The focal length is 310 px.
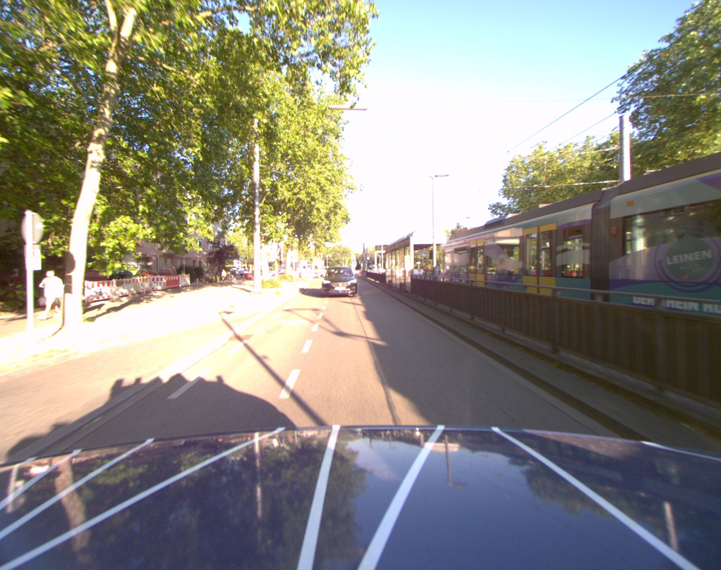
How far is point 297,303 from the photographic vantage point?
14682mm

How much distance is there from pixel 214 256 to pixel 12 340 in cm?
3670

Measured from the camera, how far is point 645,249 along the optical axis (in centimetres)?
618

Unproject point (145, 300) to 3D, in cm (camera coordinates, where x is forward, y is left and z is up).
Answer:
(1602, 1178, -87)

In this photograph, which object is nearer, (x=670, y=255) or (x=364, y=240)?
(x=670, y=255)

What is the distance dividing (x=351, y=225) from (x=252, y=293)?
1923 centimetres

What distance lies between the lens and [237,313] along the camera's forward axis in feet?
36.1

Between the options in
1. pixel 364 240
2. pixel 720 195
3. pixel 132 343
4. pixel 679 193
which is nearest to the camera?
pixel 720 195

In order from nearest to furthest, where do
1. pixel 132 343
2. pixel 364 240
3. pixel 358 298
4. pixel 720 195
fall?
pixel 720 195
pixel 132 343
pixel 358 298
pixel 364 240

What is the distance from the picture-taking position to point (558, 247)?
8666 mm

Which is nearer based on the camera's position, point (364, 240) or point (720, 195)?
point (720, 195)

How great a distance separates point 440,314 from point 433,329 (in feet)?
4.57

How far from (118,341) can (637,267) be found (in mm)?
10675

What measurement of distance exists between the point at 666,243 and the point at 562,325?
10.1ft

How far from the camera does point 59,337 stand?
6.56 m

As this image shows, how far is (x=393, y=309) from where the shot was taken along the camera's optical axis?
39.8ft

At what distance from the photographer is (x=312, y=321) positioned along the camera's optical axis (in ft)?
31.7

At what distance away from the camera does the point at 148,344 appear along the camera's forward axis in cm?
653

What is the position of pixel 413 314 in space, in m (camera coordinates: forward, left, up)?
(10.56, -1.71, -0.97)

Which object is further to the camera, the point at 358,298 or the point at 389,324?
the point at 358,298

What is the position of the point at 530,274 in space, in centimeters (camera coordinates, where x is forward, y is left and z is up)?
(968, -500, 33)

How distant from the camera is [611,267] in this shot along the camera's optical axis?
6.84m

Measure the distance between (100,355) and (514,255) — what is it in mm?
11319
